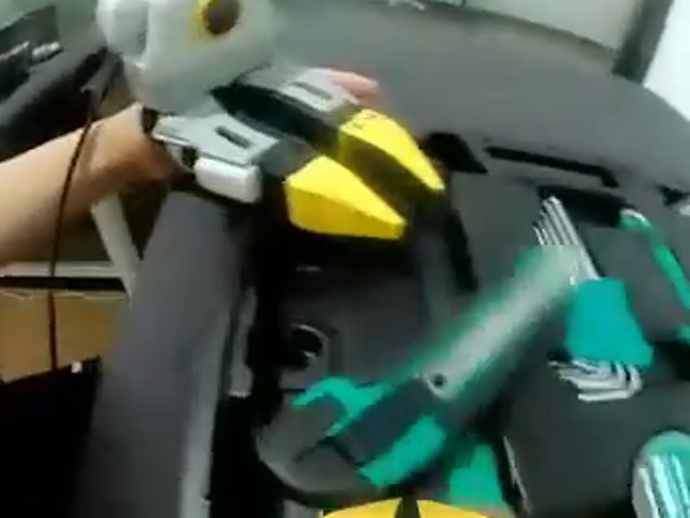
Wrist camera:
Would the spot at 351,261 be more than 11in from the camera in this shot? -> No
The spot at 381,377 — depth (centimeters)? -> Approx. 15.0cm
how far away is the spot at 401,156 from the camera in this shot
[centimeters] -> Approx. 18.4cm
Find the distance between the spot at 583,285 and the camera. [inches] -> Approx. 7.2in
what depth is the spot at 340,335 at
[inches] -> Approx. 6.4in
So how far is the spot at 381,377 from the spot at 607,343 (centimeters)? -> Approx. 10.3cm
